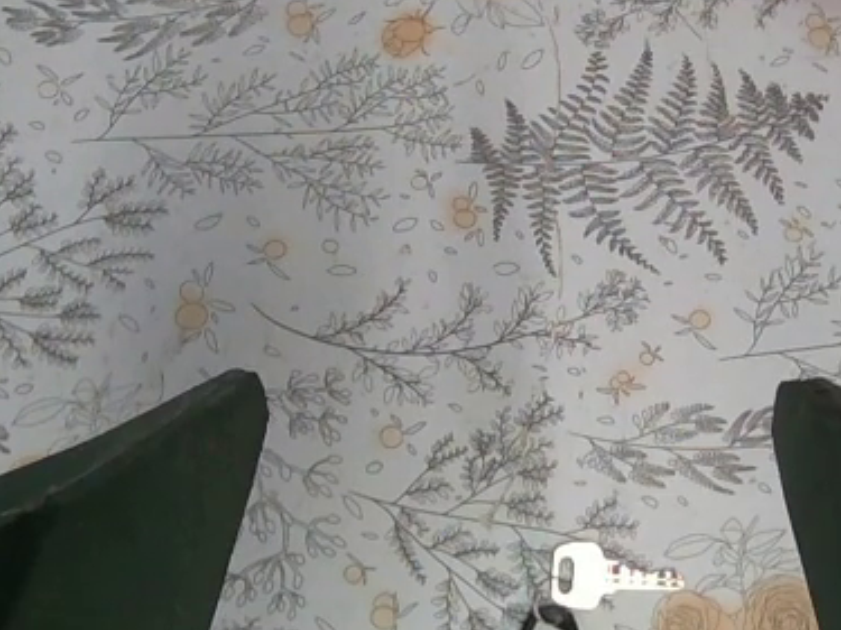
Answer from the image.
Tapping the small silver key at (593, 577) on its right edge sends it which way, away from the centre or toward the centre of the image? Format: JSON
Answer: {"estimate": "toward the centre"}
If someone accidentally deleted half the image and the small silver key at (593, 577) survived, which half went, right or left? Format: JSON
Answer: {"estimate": "left"}
